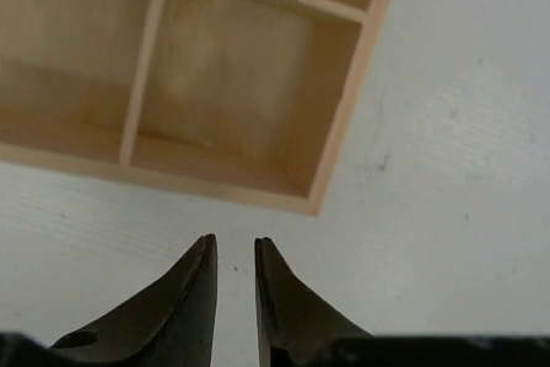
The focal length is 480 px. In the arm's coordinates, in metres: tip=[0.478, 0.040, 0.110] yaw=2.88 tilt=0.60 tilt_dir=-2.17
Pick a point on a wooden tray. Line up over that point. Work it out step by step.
Wooden tray: at (187, 54)
Going straight down, the gripper lands at: (220, 201)
Gap right in the picture ≈ -0.007 m
Gap up in the picture ≈ 0.052 m
Picture right, in the arm's axes = (cos(yaw), sin(yaw)) = (cos(2.88), sin(2.88)) = (-0.966, 0.259)
Picture up, in the arm's axes = (-sin(yaw), cos(yaw)) = (-0.259, -0.966)
Move = gap right × picture right + gap up × picture up = -0.007 × (-0.966, 0.259) + 0.052 × (-0.259, -0.966) = (-0.007, -0.052) m
Target = tip + move = (0.478, 0.040) + (-0.007, -0.052) = (0.471, -0.012) m
Length of the move = √((-0.007)² + (-0.052)²) = 0.052 m
Already lined up (within 0.02 m)? 0.052 ≥ 0.02, so no
